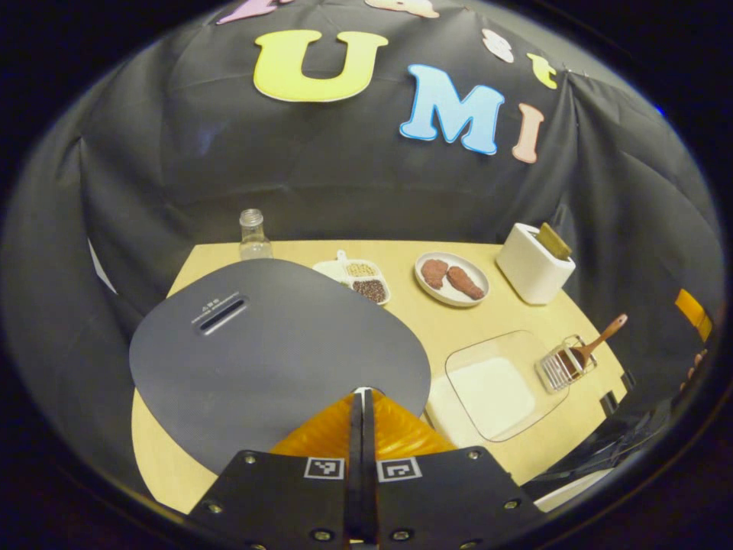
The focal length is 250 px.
### Which is the more faraway one, pixel (393, 344) or pixel (356, 200)? Use a full sentence.
Seen from the camera, of pixel (393, 344) and pixel (356, 200) the further one is pixel (356, 200).

### Check which of pixel (252, 307) and pixel (214, 366) is farther from the camera. Use a full sentence.
Of pixel (252, 307) and pixel (214, 366), the more distant from the viewpoint is pixel (252, 307).

### Quick sanity check: pixel (495, 123) more than 32 cm out from the camera? Yes or no?
Yes.

### At what distance from the camera does pixel (434, 257) appear? (in centimetres) Use a full sentence.
Pixel (434, 257) appears at a camera distance of 68.9 cm.

